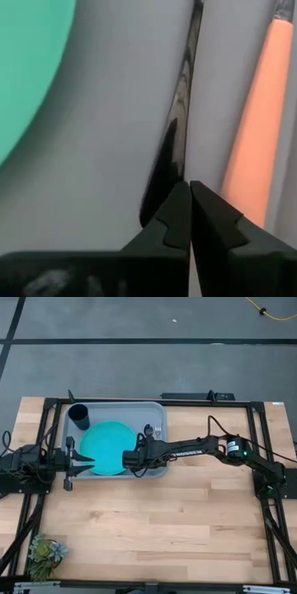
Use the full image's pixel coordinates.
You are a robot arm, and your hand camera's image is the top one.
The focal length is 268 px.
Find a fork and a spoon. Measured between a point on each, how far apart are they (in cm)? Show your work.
Fork: at (258, 123), depth ~ 10.8 cm
Spoon: at (184, 98), depth ~ 11.2 cm
Difference across the image ~ 3.2 cm
Depth difference = 11.2 - 10.8 = 0.4 cm
Distance = sqrt(difference across the image**2 + depth difference**2) = sqrt(3.2**2 + 0.4**2) = 3.2 cm
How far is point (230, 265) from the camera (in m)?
0.061
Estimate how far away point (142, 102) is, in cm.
11.4
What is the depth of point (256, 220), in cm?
10.3
